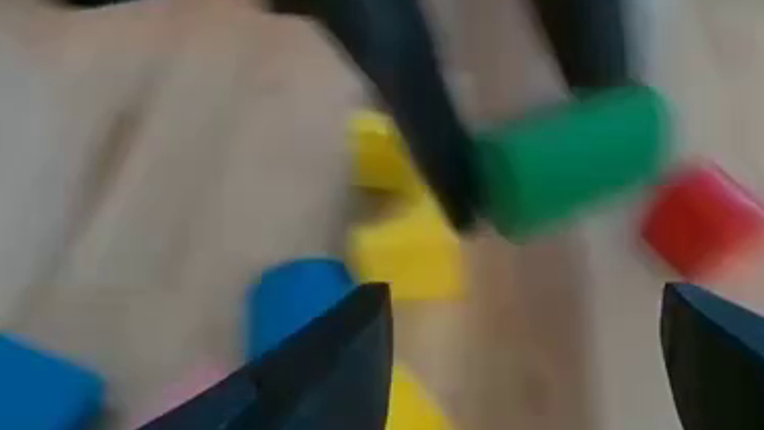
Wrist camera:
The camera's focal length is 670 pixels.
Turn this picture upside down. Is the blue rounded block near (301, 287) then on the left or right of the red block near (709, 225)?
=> right
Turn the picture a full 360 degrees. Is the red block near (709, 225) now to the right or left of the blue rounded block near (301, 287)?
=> right
